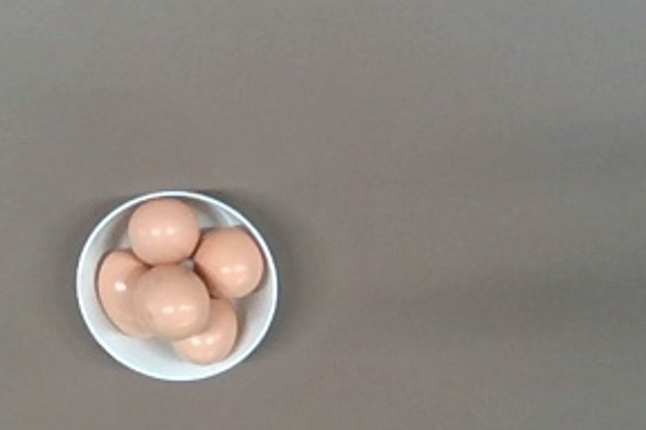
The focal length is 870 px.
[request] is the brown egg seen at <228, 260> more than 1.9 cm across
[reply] Yes
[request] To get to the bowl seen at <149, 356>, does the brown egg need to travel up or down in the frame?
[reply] Down
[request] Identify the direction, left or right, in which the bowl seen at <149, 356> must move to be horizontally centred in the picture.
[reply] Right
